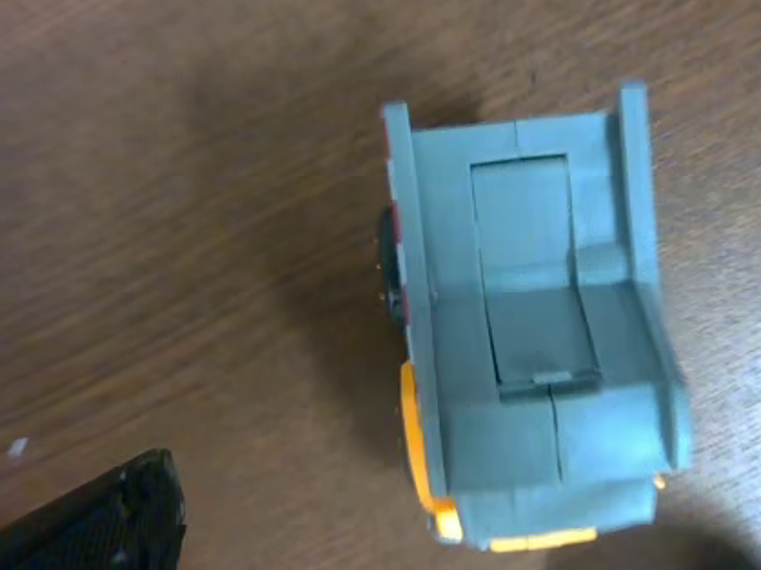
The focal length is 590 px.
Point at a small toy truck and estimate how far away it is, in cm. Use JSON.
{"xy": [545, 398], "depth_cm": 9.8}
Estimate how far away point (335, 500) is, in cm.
17.7
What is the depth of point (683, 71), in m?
0.17
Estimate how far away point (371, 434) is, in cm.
17.5
